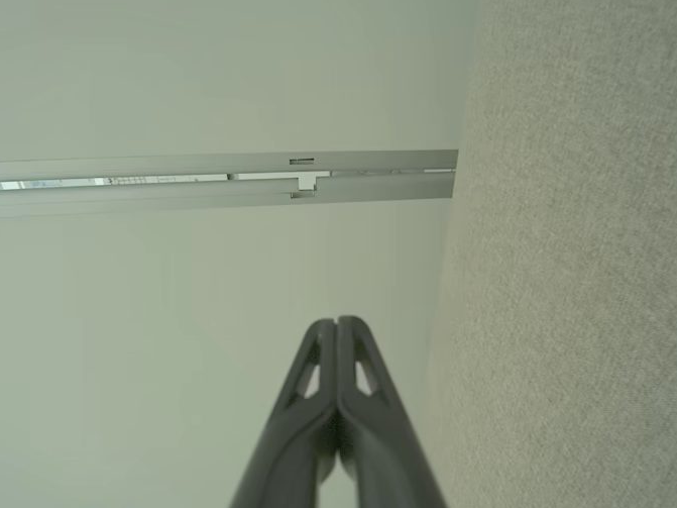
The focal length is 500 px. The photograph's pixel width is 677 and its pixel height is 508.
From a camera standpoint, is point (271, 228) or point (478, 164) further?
point (271, 228)

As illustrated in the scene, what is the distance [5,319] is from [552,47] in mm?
817

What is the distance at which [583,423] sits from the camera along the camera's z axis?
8.44 inches

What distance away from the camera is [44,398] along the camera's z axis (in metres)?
0.82

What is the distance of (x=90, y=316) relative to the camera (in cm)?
75.3

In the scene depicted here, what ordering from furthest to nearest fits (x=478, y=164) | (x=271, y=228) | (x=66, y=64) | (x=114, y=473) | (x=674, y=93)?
(x=114, y=473) → (x=271, y=228) → (x=66, y=64) → (x=478, y=164) → (x=674, y=93)

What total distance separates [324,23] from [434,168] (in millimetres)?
241

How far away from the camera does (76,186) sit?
65.1 cm

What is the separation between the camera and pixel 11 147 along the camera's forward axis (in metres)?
0.62

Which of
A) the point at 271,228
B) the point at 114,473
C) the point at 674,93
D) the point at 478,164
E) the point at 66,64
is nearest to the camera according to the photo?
the point at 674,93

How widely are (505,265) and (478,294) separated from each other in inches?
1.92

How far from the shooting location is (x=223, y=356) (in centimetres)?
81.7

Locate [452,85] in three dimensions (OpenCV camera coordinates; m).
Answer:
(0.146, -0.215, 0.656)

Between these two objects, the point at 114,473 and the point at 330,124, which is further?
the point at 114,473

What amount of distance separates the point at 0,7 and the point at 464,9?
0.53 metres

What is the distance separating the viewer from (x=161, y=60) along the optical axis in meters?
0.60

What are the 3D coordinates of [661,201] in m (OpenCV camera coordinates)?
(0.109, -0.018, 0.172)

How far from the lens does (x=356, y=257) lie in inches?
29.70

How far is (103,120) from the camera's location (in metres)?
0.62

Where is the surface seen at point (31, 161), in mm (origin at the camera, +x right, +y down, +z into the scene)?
(-398, -121, 633)

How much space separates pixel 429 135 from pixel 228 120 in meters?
0.27

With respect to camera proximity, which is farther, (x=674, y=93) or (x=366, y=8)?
(x=366, y=8)
